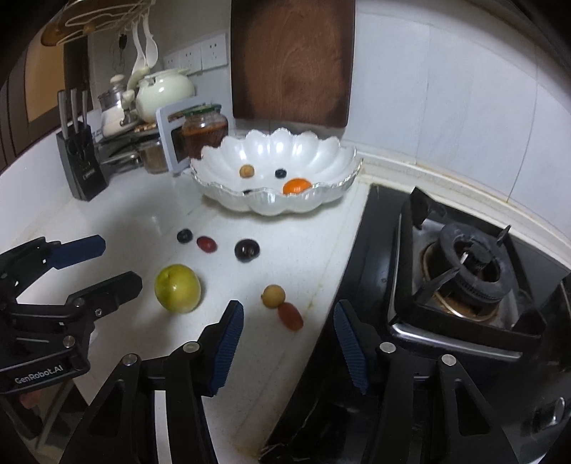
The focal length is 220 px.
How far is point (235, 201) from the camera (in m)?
0.267
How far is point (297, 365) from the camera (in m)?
0.169
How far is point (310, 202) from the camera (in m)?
0.273
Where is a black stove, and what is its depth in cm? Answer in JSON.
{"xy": [441, 281], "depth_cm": 15.9}
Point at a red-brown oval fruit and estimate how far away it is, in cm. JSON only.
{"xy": [288, 313], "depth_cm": 19.6}
